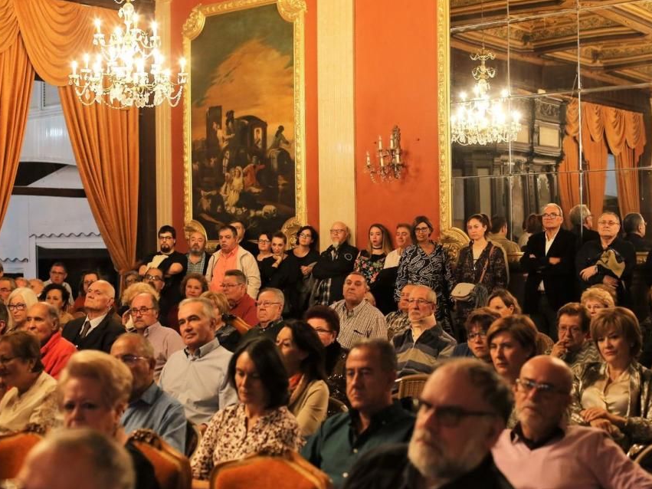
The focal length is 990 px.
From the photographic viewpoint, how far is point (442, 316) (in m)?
9.46

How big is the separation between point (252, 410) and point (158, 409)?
56 cm

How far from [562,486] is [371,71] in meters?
8.22

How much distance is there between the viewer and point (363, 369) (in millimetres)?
3604

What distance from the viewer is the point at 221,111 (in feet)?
39.6

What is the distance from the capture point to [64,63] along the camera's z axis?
38.8 feet

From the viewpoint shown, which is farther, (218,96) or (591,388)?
(218,96)

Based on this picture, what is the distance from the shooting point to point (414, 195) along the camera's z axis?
10558 millimetres

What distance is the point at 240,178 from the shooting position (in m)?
11.9

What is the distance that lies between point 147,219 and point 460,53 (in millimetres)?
4731

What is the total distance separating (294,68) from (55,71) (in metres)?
2.85

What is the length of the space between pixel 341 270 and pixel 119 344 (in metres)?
5.82

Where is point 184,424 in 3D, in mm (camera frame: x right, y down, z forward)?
(-610, 773, 4282)

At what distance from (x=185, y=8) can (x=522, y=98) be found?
15.8 feet

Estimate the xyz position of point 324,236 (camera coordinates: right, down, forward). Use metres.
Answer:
(-0.02, -0.09, 11.21)

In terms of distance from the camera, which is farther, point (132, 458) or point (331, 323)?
point (331, 323)

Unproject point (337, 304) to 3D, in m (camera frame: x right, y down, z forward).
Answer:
(0.10, 0.50, 8.31)

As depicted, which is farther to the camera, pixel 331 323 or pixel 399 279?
pixel 399 279

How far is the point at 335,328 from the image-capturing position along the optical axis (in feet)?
19.3

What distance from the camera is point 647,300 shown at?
8642 mm

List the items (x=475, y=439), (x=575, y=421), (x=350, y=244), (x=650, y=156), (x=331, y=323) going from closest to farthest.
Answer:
1. (x=475, y=439)
2. (x=575, y=421)
3. (x=331, y=323)
4. (x=650, y=156)
5. (x=350, y=244)

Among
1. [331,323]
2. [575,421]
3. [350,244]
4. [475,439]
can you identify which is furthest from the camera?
[350,244]

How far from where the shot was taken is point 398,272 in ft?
31.2
